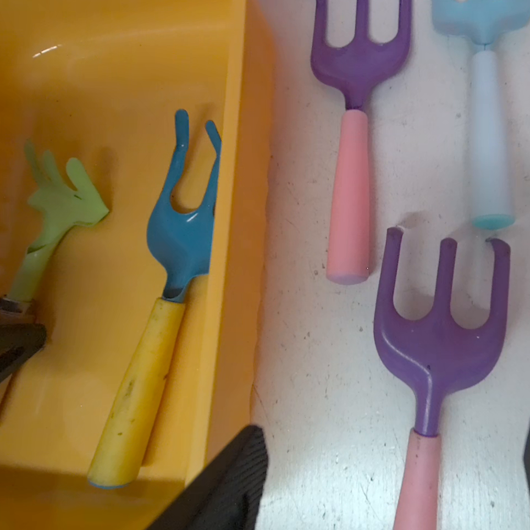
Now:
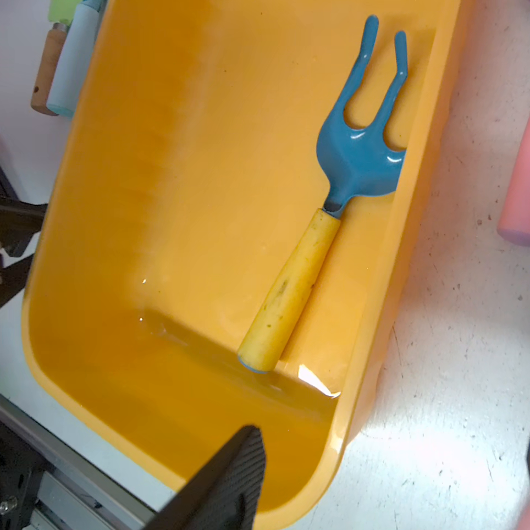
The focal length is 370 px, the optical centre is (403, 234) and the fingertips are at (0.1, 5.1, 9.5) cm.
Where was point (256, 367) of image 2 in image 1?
[112, 483]
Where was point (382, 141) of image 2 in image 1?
[212, 219]
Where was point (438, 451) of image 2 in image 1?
[318, 495]
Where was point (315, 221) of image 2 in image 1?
[155, 312]
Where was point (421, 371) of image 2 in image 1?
[290, 424]
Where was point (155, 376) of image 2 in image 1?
out of view
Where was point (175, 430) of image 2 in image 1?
out of view
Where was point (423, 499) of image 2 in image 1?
out of view
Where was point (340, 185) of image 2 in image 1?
[177, 269]
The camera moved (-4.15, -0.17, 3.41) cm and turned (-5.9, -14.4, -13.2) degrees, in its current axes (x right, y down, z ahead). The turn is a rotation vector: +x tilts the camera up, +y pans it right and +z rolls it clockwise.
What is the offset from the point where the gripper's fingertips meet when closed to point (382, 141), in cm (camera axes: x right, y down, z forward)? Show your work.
In image 1: (212, 219)
Lens distortion: small
Corrected for the turn = (212, 219) rotated by (5.9, 14.4, 13.2) degrees = (328, 154)
Shift in x = 328 − 382 = -54 px
Pixels from centre = 328 − 403 = -75 px
Depth = (focal length × move right − pixels from centre × move ahead) ÷ shift = (370 × (-4.15) − (-75) × 3.41) ÷ (-54) = (-1535.5 − (-255.75)) ÷ (-54) = -1279.75 ÷ (-54) = 23.7 cm
Right of the camera ≈ -1.3 cm
Down from the camera ≈ -5.6 cm
Offset = (right, down, depth) − fingertips = (-1.3, -5.6, 23.7) − (0.1, 5.1, 9.5) = (-1.4, -10.7, 14.2) cm
Is that point where the fingertips would close? no
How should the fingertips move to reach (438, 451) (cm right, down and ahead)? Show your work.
In image 1: (318, 495)
Lens distortion: small
Corrected for the turn = (318, 495) rotated by (5.9, 14.4, 13.2) degrees = (367, 420)
Shift in x = 367 − 438 = -71 px
Pixels from centre = 367 − 403 = -36 px
Depth = (focal length × move right − pixels from centre × move ahead) ÷ shift = (370 × (-4.15) − (-36) × 3.41) ÷ (-71) = (-1535.5 − (-122.76)) ÷ (-71) = -1412.74 ÷ (-71) = 19.9 cm
Right of the camera ≈ 1.9 cm
Down from the camera ≈ 10.8 cm
Offset = (right, down, depth) − fingertips = (1.9, 10.8, 19.9) − (0.1, 5.1, 9.5) = (1.8, 5.7, 10.4) cm
Is that point where the fingertips would close? no
